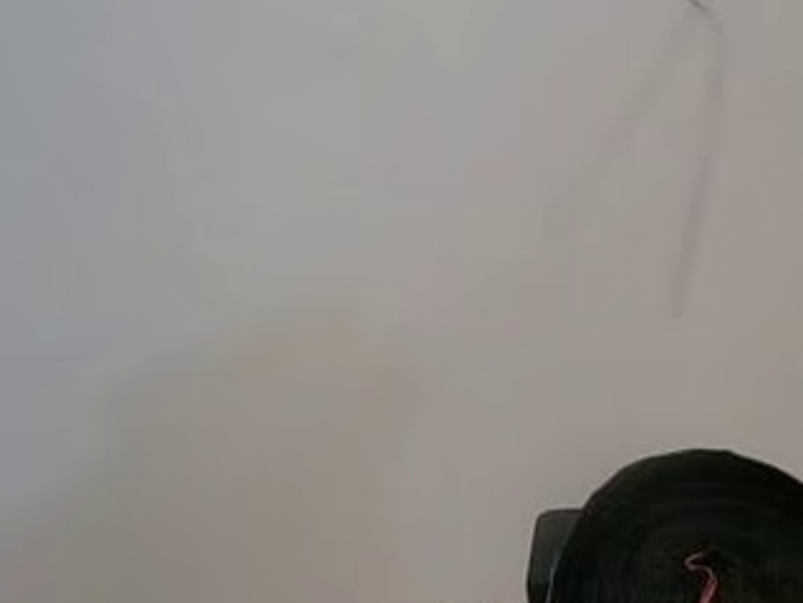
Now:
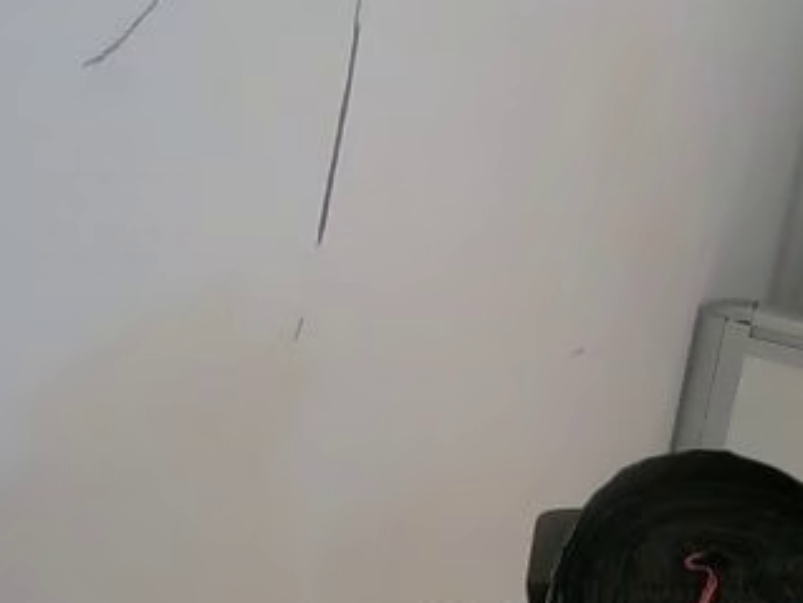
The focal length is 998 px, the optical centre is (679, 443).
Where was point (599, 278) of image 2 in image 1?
out of view
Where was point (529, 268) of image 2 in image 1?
out of view
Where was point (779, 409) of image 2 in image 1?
out of view
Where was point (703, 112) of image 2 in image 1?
out of view
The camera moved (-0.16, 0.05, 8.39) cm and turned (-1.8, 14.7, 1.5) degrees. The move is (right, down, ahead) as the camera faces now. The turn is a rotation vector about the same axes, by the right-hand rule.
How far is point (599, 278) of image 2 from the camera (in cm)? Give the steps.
Match in image 1: out of view, so can't triangulate
Depth ≈ 45.1 cm
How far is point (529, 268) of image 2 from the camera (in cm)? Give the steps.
Match in image 1: out of view, so can't triangulate
Depth ≈ 37.4 cm
